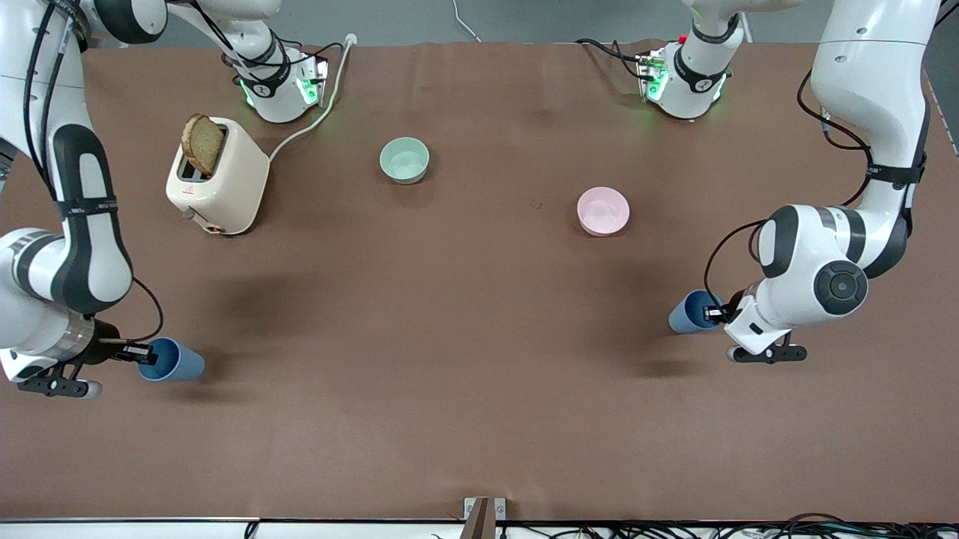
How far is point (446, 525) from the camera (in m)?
0.965
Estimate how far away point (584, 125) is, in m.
1.284
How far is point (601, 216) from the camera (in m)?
1.180
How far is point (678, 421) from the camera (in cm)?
101.4
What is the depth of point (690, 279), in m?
1.124
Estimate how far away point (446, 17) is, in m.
2.527
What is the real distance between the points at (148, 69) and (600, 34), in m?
2.004
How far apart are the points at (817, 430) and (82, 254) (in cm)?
131.0
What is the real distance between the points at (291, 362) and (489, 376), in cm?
43.5
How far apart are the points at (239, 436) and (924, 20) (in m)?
1.278
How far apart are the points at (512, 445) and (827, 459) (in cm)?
62.5
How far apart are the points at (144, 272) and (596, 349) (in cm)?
105.6
